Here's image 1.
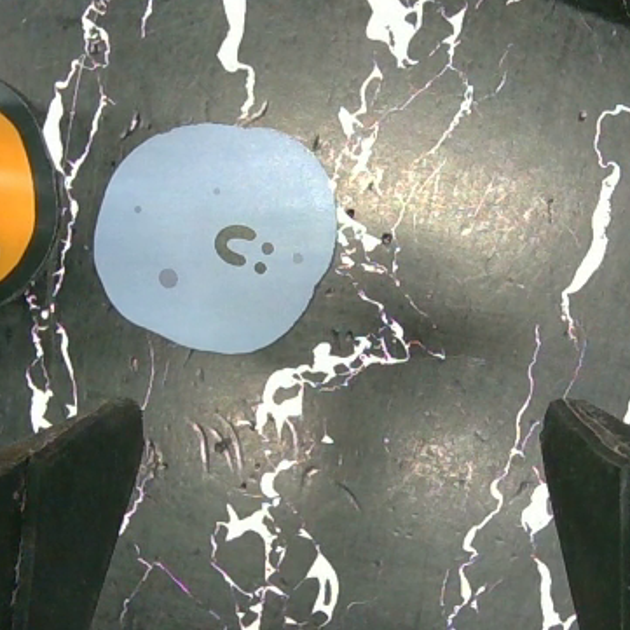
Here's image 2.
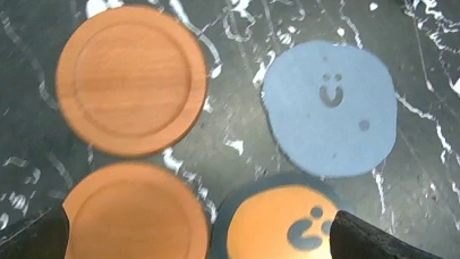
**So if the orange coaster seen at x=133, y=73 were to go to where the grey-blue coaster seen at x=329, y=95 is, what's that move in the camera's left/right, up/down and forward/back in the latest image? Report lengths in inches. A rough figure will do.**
5 right; 0 down; 0 forward

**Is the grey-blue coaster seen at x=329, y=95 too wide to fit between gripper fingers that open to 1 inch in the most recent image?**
yes

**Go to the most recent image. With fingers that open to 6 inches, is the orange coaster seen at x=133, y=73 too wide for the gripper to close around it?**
no

